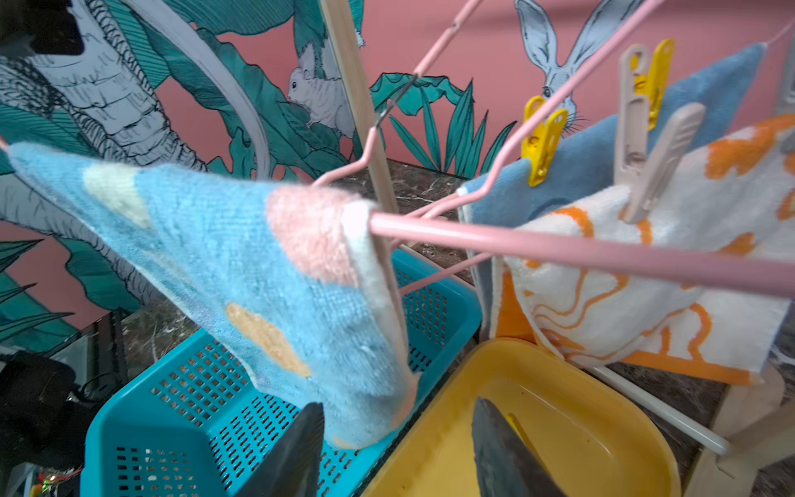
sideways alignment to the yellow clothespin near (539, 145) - 0.091 m to the right.
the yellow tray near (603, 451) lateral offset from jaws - 0.191 m to the right.
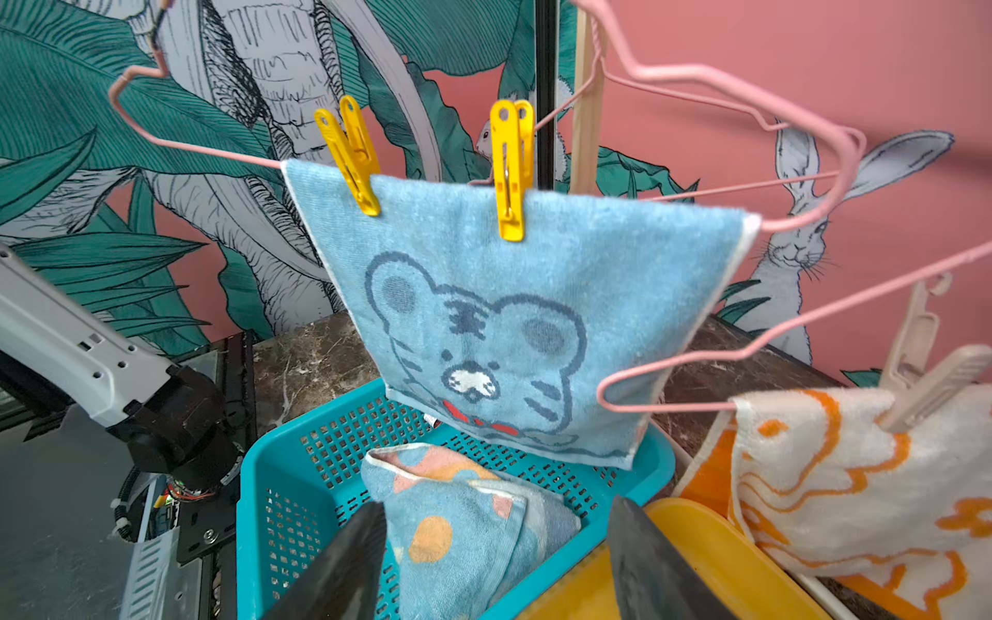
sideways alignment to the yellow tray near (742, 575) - 0.209 m to the right.
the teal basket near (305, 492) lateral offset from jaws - 0.207 m to the left.
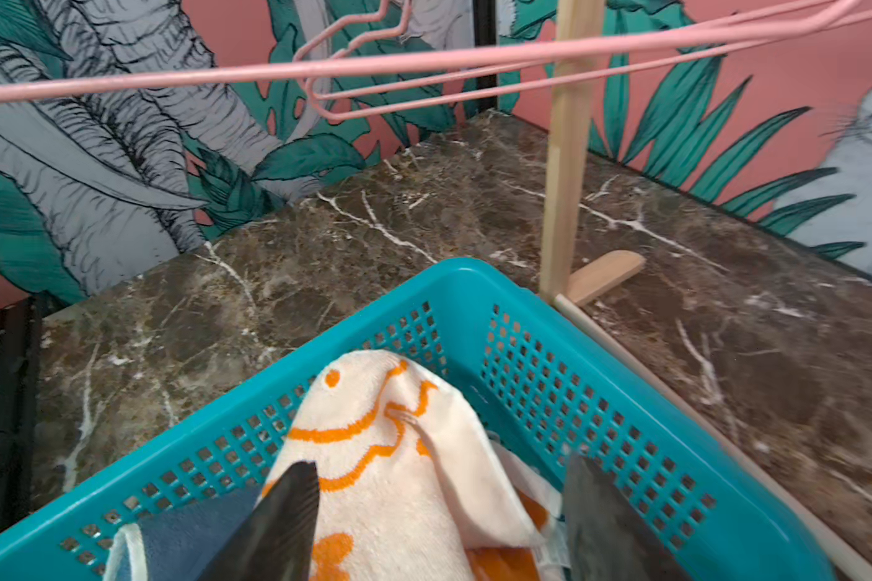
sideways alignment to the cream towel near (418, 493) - 0.012 m to the left.
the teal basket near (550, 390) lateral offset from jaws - 0.078 m to the right.
